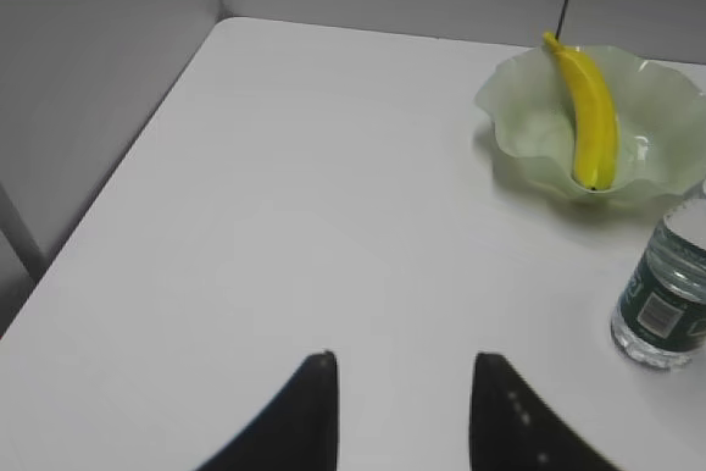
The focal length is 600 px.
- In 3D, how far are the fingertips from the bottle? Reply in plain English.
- roughly 276 mm
